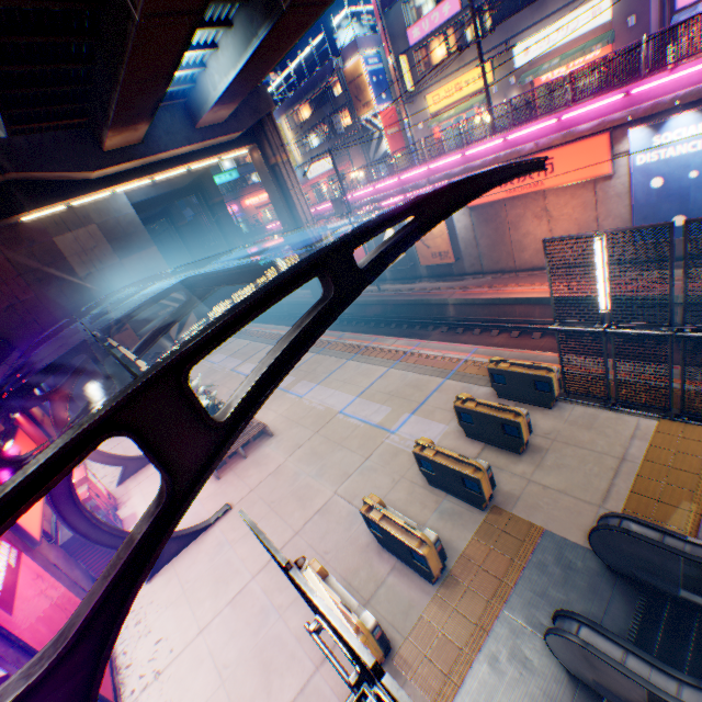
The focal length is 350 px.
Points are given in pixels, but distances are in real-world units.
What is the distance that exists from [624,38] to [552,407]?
75.5ft

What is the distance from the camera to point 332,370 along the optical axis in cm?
1792

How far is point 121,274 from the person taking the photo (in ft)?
92.8

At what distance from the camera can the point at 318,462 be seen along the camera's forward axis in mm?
12180

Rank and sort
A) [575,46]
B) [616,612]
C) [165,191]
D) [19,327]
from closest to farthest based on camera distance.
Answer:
[616,612] < [575,46] < [19,327] < [165,191]

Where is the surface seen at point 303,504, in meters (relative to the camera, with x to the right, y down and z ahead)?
(-1.46, 4.70, 10.77)

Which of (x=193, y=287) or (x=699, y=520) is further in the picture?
(x=193, y=287)

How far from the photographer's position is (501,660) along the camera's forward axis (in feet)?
19.7

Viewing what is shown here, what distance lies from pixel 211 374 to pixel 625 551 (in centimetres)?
2337

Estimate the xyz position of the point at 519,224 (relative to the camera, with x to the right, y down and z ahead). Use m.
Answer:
(8.72, -6.56, 18.17)

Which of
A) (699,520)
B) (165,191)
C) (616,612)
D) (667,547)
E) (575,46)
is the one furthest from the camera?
(165,191)

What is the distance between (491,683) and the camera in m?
5.79

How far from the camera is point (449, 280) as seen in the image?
75.6ft

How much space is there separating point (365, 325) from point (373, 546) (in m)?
17.7

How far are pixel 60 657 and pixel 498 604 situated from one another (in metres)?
6.79

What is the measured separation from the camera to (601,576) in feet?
21.2

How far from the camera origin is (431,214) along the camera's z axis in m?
6.01

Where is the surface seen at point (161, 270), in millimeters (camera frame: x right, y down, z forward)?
(-16214, -6909, 30078)

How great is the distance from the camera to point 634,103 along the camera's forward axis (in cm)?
1317

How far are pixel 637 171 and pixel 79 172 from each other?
25.6 m

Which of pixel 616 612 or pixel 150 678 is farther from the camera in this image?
pixel 150 678

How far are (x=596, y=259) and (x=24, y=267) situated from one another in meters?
33.3
